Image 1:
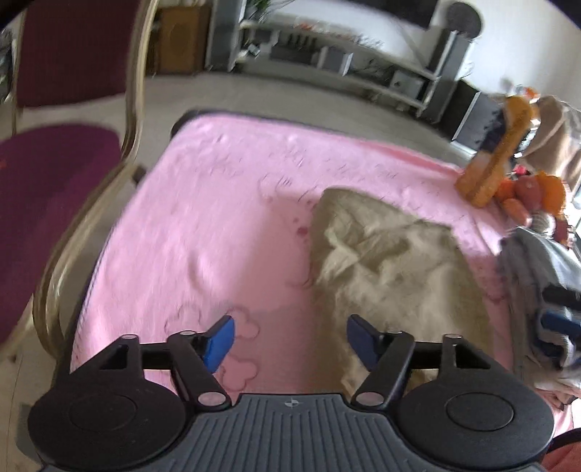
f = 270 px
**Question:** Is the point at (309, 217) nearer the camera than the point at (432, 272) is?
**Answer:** No.

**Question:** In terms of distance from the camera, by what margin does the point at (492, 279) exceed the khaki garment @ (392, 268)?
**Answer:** 8.2 cm.

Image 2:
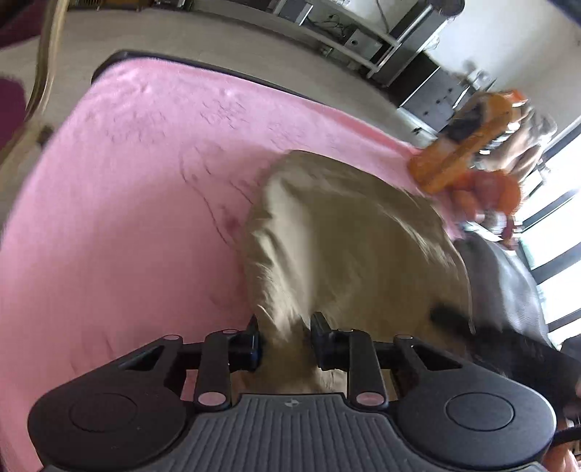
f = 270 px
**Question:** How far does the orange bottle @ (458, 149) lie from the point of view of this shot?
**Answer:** 38.5 cm.

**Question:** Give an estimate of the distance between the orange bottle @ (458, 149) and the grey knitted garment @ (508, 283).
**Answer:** 24.7 cm.

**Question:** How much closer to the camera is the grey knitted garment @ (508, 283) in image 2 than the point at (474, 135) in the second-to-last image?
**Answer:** 147.0 cm.

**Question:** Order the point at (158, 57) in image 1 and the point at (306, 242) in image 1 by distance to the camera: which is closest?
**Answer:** The point at (306, 242) in image 1.

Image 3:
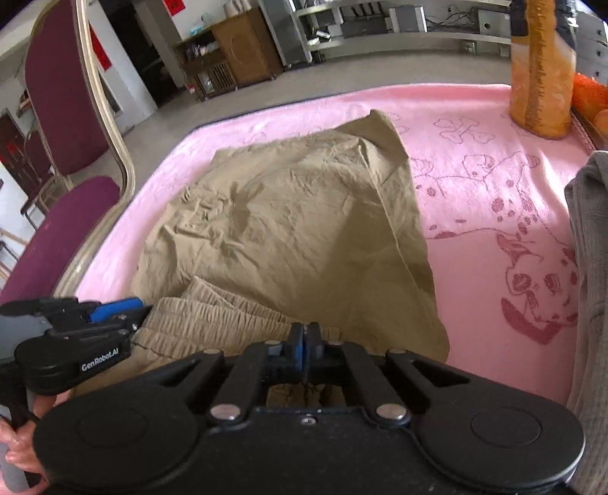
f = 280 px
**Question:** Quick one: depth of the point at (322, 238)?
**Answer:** 17.0 cm.

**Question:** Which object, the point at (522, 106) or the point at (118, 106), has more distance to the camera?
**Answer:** The point at (118, 106).

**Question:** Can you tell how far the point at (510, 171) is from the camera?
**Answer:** 21.0 cm.

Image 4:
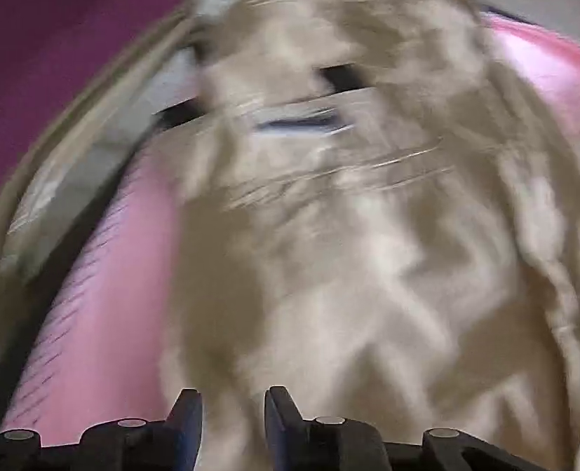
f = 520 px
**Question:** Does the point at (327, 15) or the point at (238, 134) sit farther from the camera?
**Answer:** The point at (327, 15).

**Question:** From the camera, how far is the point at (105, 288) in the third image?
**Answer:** 24.9 cm.

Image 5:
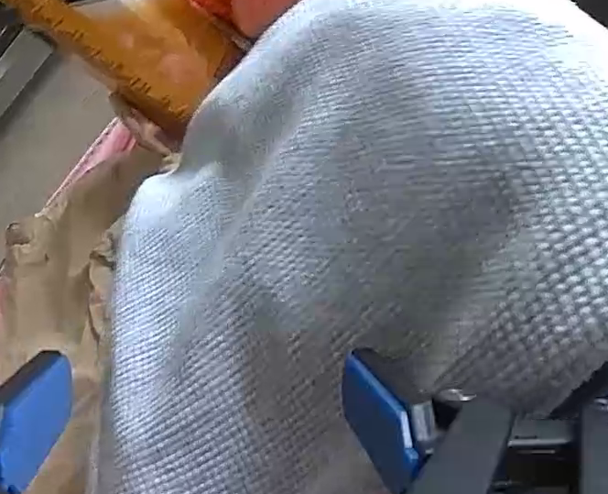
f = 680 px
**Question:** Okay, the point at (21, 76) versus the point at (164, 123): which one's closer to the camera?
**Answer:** The point at (164, 123).

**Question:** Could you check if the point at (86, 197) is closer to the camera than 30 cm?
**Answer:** No.

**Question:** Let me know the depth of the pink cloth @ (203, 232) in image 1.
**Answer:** 28.3 cm.

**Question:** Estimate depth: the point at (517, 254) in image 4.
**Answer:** 28.6 cm.

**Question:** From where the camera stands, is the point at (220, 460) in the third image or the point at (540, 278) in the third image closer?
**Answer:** The point at (220, 460) in the third image.

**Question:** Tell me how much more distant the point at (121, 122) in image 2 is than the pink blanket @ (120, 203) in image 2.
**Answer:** 3.2 cm.

